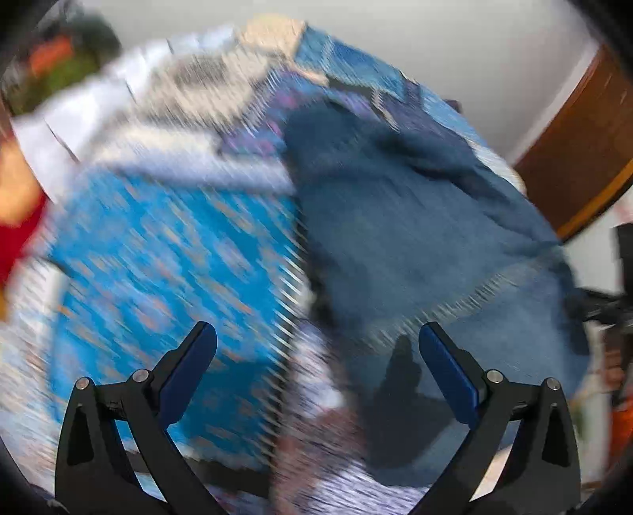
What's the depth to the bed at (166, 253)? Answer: 20.3 cm
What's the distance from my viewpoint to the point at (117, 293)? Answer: 16.5 cm
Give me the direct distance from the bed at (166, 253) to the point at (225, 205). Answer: 7.6 cm
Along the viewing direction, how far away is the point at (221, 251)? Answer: 21.9 cm
